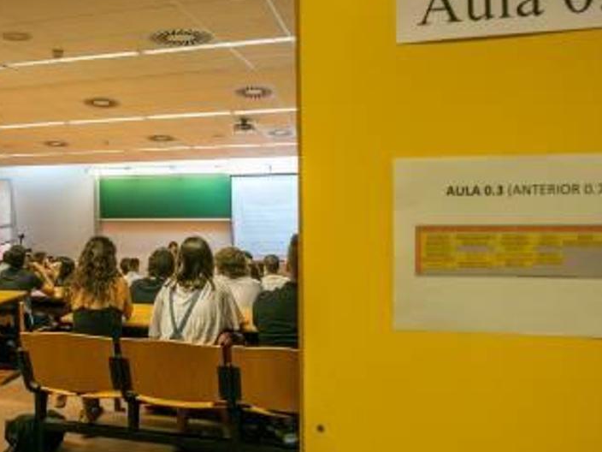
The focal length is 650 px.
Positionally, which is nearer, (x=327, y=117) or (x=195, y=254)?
(x=327, y=117)

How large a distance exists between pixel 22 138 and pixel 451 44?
394 inches

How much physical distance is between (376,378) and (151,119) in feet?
25.9

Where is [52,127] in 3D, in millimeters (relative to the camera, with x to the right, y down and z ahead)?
(-3521, -1405, 8880)

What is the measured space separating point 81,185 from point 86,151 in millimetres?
2904

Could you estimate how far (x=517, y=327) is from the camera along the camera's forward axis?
3.25 ft

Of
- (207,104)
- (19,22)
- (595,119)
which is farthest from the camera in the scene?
(207,104)

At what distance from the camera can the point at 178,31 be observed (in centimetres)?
463

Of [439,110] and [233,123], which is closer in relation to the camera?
[439,110]

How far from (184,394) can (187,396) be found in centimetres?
2

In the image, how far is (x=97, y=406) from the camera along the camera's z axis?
4.07 m

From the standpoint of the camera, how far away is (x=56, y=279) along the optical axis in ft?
24.7

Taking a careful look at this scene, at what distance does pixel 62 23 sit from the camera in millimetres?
4299

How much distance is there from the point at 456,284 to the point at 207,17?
3776mm

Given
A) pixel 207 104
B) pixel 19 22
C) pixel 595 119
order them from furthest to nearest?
1. pixel 207 104
2. pixel 19 22
3. pixel 595 119

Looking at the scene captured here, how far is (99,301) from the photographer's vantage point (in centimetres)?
387

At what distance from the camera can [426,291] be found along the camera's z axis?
99 centimetres

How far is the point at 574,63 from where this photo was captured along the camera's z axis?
0.94 meters

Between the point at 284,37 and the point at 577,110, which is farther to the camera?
the point at 284,37

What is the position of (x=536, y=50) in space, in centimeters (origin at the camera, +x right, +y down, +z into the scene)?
(32, -24, 95)

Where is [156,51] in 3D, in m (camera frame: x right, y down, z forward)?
(-1.18, -1.41, 5.17)

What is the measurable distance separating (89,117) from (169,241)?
557 cm

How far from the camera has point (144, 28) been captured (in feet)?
14.8
